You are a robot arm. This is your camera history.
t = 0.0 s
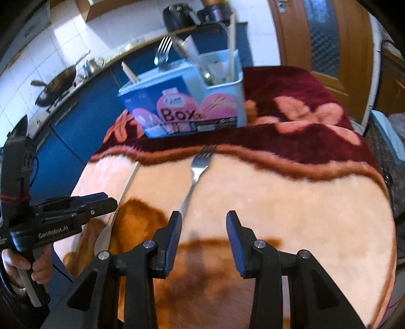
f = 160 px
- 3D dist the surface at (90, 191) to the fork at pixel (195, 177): 8.9 in.
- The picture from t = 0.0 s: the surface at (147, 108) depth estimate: 8.2 in.
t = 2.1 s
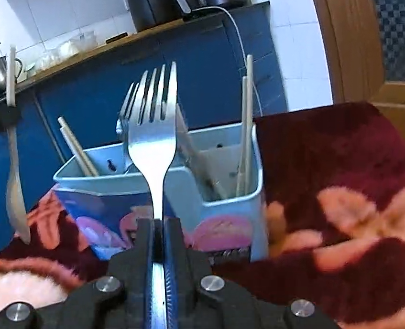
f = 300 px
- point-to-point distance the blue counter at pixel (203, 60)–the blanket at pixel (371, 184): 37.1 in.
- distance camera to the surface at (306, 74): 58.0 in.
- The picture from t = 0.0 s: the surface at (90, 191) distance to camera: 9.8 in.
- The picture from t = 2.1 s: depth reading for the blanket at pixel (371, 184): 11.4 in.
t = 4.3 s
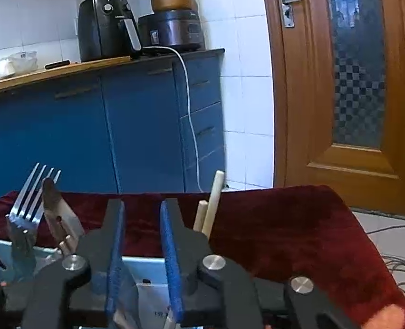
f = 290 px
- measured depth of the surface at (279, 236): 13.7 in.
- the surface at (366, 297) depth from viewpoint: 9.2 in.
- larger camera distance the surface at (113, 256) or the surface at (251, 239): The surface at (251, 239).
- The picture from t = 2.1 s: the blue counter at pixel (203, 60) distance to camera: 43.6 in.
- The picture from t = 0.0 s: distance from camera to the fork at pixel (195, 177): 7.3 in.
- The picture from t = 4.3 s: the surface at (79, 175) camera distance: 33.1 in.
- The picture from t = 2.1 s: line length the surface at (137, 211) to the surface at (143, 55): 31.5 in.
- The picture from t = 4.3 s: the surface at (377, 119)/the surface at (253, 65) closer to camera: The surface at (377, 119).
